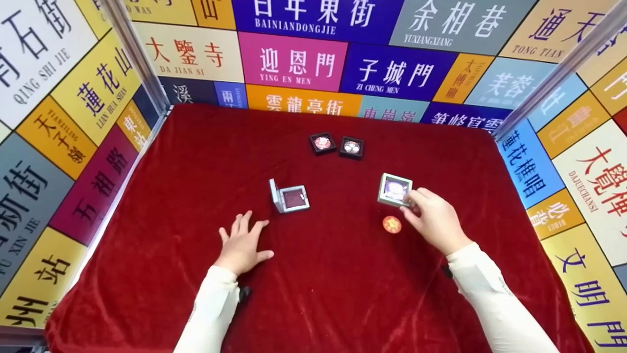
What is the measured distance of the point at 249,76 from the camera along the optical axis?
823 millimetres

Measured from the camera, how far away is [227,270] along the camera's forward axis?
19.68 inches

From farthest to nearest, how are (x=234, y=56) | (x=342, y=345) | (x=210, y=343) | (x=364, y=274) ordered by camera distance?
(x=234, y=56) > (x=364, y=274) > (x=342, y=345) > (x=210, y=343)

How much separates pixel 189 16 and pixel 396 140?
27.30 inches

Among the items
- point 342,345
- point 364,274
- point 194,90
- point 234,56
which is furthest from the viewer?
point 194,90

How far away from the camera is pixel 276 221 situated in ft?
2.220

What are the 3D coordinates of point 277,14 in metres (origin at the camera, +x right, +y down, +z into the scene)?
(-0.076, -0.421, 0.657)

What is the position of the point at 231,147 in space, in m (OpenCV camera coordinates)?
(-0.236, -0.101, 0.799)

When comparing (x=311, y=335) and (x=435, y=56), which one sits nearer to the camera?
(x=311, y=335)

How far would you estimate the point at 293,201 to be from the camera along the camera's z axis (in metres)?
0.699

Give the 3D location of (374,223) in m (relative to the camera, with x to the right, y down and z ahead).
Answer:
(0.179, 0.115, 0.687)

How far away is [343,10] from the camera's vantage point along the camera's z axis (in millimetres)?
639

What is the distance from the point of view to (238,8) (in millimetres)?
655

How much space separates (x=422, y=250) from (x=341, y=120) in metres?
0.494

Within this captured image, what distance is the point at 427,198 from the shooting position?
20.56 inches

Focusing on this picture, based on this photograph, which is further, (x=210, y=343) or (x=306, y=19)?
(x=306, y=19)

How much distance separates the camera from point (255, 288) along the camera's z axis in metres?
0.581

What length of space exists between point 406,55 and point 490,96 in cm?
33.0

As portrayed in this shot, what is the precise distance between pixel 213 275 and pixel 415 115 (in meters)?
0.807

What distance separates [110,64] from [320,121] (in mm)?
612

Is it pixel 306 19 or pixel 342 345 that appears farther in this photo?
pixel 306 19

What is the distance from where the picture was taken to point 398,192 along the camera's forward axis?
1.948ft

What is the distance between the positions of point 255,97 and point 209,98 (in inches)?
6.37
